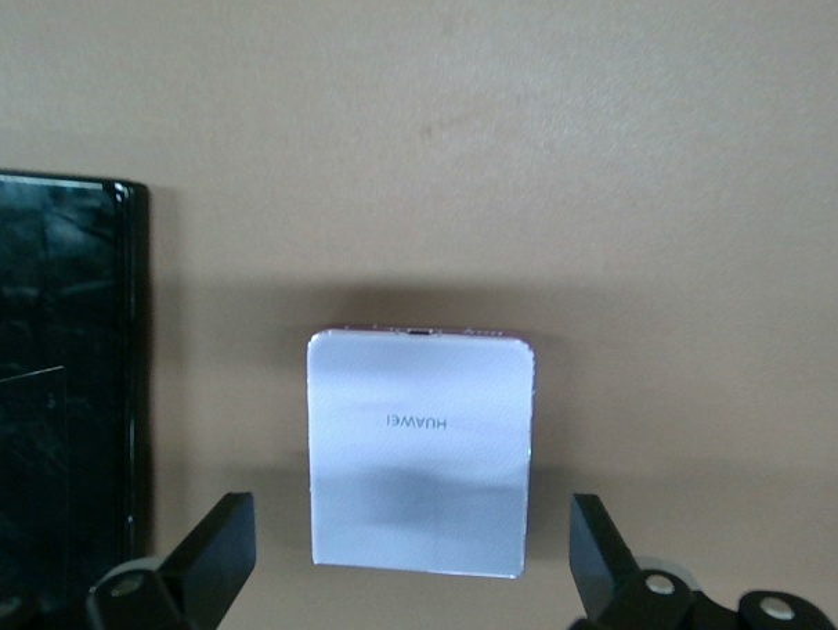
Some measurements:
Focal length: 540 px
Suppose the planner mirrors the frame horizontally. Which side, right or left, holds the long black phone located at (62, 381)?
Answer: right
Suppose the robot wants the long black phone located at (62, 381) dead centre in its view. Should it rotate the camera left or right?
Answer: left
